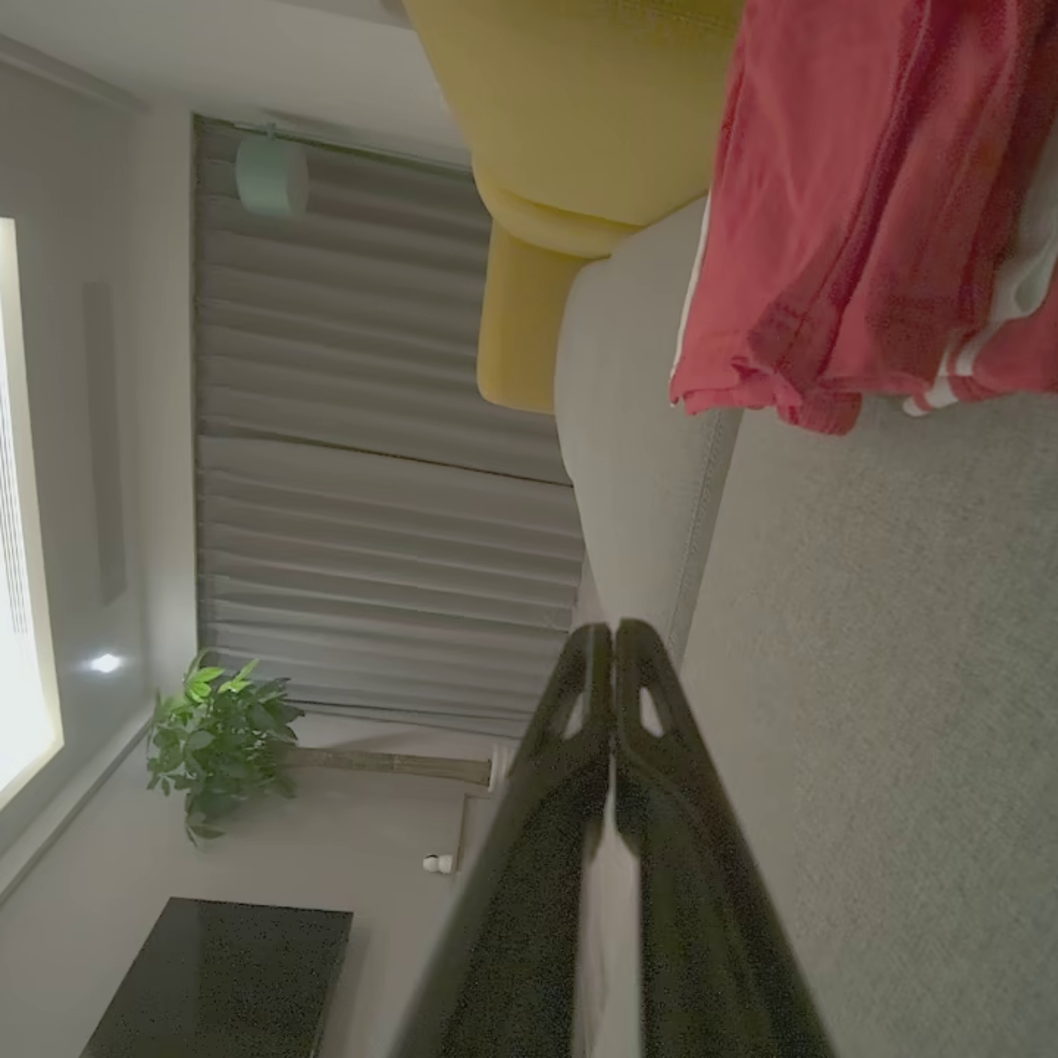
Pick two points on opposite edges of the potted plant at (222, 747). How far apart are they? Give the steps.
Physical size ≈ 75.6 cm
Endpoints: (209, 838), (233, 674)
Size in pixels = √((233 − 209)² + (838 − 674)²) = 166 px
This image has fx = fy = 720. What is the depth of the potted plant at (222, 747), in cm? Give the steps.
Depth = focal length × physical size ÷ size in pixels = 720 × 75.6 ÷ 166 = 327.9 cm
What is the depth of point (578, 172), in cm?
97.9
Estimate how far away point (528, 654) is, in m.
4.314
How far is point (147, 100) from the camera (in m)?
3.031
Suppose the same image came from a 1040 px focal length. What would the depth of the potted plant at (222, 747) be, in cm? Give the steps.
Depth = focal length × physical size ÷ size in pixels = 1040 × 75.6 ÷ 166 = 473.6 cm
